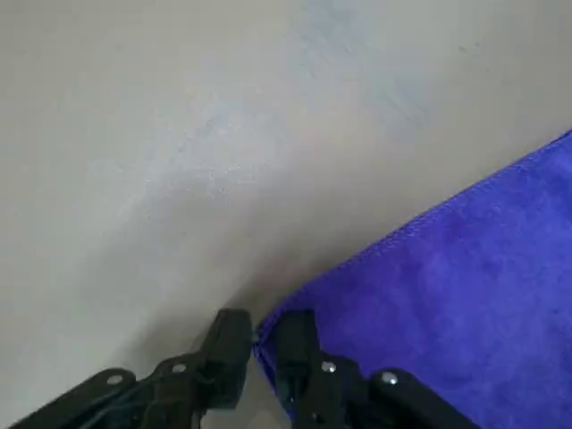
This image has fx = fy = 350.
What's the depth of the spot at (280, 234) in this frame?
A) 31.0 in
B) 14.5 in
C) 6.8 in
C)
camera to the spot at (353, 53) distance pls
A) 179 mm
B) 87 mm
A)
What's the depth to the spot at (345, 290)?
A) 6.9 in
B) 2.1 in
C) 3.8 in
A)
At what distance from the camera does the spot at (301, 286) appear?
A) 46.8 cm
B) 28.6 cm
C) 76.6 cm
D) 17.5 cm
D)
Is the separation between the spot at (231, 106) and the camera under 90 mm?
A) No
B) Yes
A)
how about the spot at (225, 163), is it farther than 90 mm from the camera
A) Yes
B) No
A)
